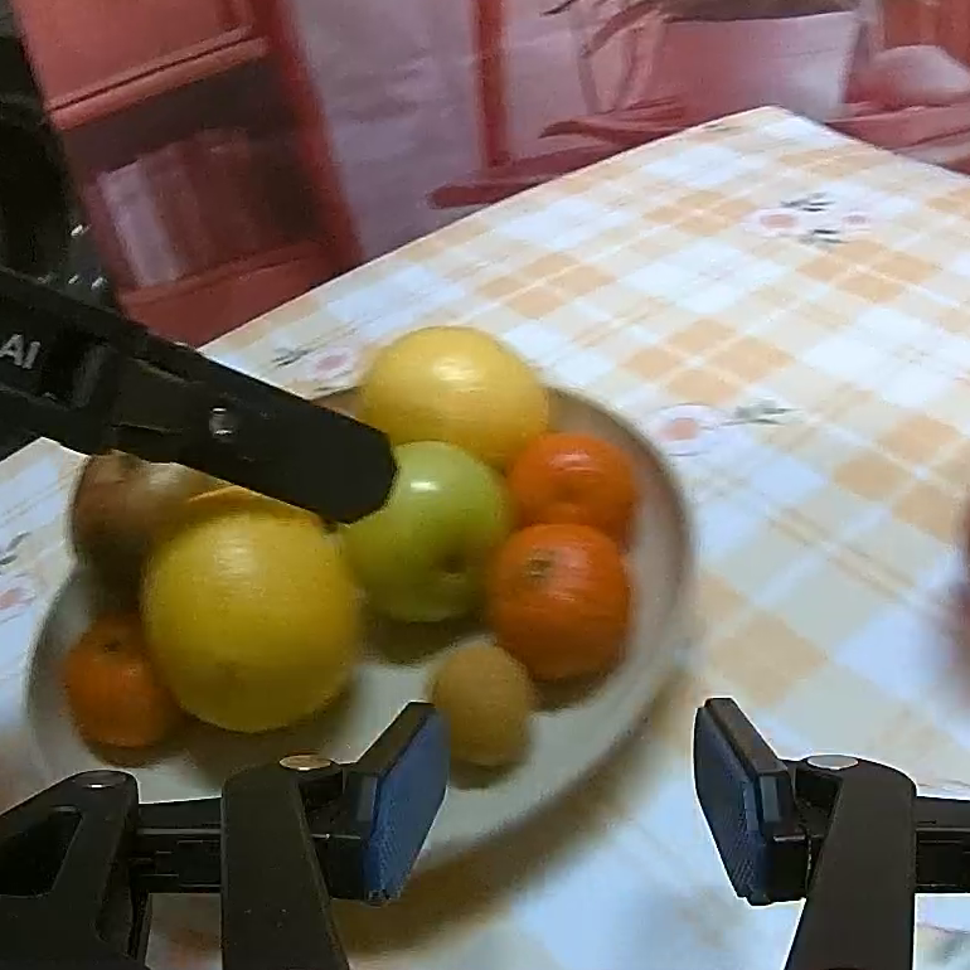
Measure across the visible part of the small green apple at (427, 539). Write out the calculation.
Actual span ≈ 4.7 cm
Opposite edges: (380, 610), (480, 461)
Apparent span = √((480 - 380)² + (610 - 461)²) = 179 px
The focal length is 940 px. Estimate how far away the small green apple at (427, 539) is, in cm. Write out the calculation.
Depth = focal length × actual span / apparent span = 940 × 4.7 / 179 = 24.7 cm
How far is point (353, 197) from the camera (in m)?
0.655
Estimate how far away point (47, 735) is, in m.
0.221
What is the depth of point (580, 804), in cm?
21.5
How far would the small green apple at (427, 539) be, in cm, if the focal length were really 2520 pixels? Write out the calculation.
Depth = focal length × actual span / apparent span = 2520 × 4.7 / 179 = 66.2 cm
